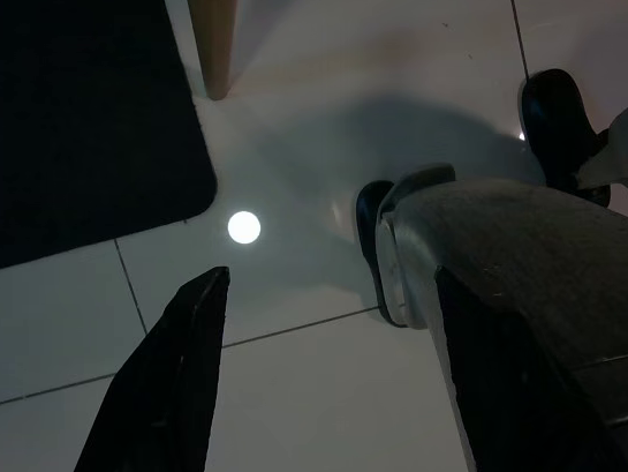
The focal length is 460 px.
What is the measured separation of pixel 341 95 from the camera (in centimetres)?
55.7

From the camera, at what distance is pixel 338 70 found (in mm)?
552

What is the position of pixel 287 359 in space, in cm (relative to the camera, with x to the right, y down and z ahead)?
(-3.5, 16.2, 60.9)

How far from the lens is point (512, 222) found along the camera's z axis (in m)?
0.15

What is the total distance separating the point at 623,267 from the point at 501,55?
1.734 feet

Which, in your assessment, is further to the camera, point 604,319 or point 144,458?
point 604,319

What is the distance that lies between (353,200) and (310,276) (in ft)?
0.36

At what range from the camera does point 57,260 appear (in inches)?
22.30

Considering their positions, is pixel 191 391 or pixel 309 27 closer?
pixel 191 391

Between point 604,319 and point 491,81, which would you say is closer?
point 604,319

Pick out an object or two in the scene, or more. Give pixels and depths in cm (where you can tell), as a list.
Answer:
- dark rug (44,99)
- white tiled floor (310,99): 55.4 cm
- bench leg (210,19): 29.1 cm

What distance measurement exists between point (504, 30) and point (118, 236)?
21.26 inches

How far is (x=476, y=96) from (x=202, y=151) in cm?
34.6

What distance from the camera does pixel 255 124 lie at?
55.4 centimetres

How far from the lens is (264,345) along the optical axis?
60.4 centimetres

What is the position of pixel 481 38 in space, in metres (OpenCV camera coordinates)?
(0.205, -0.242, 0.564)

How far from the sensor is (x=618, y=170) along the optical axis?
1.511 feet

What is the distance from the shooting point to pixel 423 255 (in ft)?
0.57
